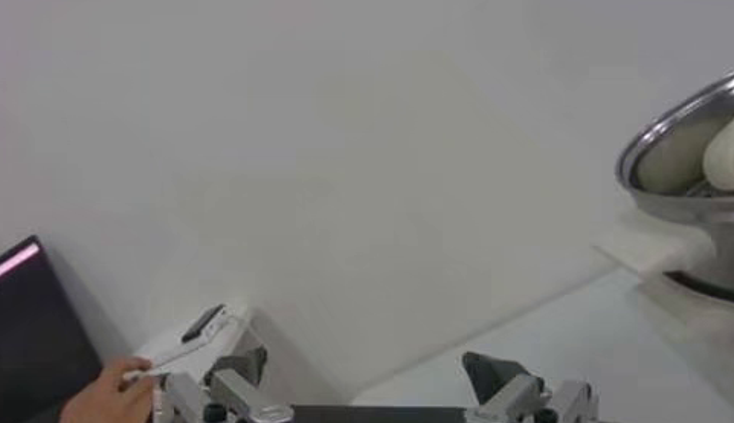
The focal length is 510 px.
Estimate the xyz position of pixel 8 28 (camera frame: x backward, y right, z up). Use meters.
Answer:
(-0.690, -0.500, 0.255)

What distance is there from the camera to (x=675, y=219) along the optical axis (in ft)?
1.092

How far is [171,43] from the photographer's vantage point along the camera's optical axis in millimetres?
674

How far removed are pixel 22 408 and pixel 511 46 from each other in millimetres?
896

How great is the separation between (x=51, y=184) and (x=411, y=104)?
1.777 ft

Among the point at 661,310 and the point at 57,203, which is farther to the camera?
the point at 57,203

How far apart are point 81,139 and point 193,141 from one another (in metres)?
0.170

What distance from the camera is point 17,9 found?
2.245ft

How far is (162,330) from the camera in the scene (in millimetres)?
768

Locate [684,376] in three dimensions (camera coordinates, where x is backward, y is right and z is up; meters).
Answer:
(-0.470, 0.296, -0.154)

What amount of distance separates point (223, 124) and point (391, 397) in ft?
1.456

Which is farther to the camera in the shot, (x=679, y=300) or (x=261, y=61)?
(x=261, y=61)

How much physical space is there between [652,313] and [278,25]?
53.3 centimetres

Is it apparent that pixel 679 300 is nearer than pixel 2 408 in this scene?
Yes

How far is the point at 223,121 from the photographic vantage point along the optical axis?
69.0cm

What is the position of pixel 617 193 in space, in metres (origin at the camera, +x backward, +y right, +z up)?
(-0.668, 0.324, 0.023)

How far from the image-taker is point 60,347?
74.4 cm

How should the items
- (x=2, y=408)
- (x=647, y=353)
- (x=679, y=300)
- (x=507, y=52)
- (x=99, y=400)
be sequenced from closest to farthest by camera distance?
(x=679, y=300) → (x=99, y=400) → (x=647, y=353) → (x=507, y=52) → (x=2, y=408)

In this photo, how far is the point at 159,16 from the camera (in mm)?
669

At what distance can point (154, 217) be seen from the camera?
729mm

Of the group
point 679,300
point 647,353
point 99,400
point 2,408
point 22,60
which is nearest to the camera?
point 679,300

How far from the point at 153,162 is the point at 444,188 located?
1.351ft

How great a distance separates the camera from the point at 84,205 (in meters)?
0.735
